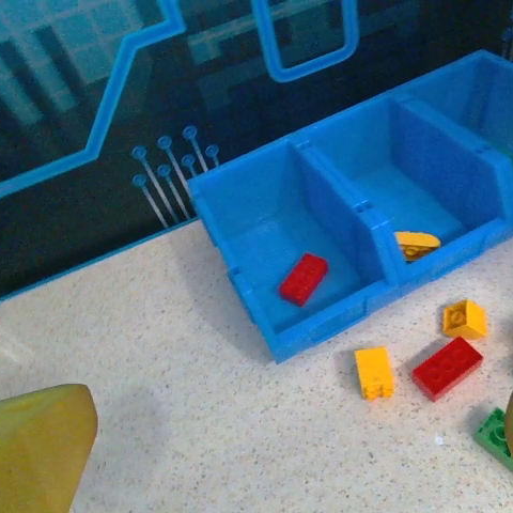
If the small red studded plastic brick at (445, 369) and the red two-by-four studded plastic brick at (307, 275) were both pushed leftward across the camera's view, which of the red two-by-four studded plastic brick at (307, 275) or the small red studded plastic brick at (445, 369) would be in the lead?
(A) the small red studded plastic brick (B) the red two-by-four studded plastic brick
(B) the red two-by-four studded plastic brick
Reading the image from its left edge, does the red two-by-four studded plastic brick at (307, 275) come later than the small red studded plastic brick at (445, 369)?
(A) yes (B) no
(B) no
A horizontal line sweeps down the photo from the top edge. Which of the small red studded plastic brick at (445, 369) or the red two-by-four studded plastic brick at (307, 275) does it touch first?
(A) the red two-by-four studded plastic brick (B) the small red studded plastic brick
(A) the red two-by-four studded plastic brick
